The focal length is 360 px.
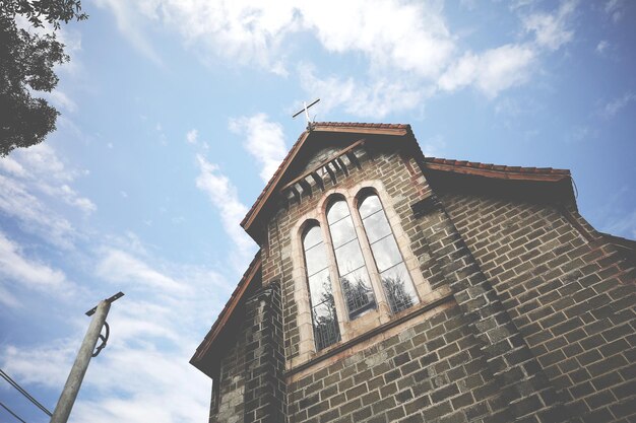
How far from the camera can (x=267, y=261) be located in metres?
8.00

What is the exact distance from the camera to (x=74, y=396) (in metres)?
5.39

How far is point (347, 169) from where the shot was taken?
27.9 feet

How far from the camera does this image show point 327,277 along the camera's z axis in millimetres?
6918

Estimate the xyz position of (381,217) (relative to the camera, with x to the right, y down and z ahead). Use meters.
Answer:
(1.26, 0.12, 7.13)

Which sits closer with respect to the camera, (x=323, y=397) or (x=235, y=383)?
(x=323, y=397)

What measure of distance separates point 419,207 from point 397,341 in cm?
221

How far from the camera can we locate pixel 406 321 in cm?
527

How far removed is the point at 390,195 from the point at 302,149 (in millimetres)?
3547

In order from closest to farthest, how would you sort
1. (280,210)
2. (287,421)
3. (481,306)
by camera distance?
(481,306), (287,421), (280,210)

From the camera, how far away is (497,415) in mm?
3916

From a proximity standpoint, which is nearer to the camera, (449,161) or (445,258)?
(445,258)

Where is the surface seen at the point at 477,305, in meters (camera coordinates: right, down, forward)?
(1.98, 1.18, 4.49)

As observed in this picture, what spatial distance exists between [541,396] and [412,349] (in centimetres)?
169

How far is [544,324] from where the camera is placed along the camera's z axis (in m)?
4.56

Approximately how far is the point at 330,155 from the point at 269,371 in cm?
556

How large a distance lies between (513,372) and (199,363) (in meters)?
6.05

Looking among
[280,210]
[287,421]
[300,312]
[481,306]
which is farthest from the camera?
[280,210]

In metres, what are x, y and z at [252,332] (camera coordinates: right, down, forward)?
(-1.13, 2.08, 6.20)

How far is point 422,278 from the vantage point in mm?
5617

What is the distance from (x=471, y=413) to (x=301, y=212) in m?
5.38

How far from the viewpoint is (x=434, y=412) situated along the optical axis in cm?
427

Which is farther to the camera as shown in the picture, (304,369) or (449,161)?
(449,161)
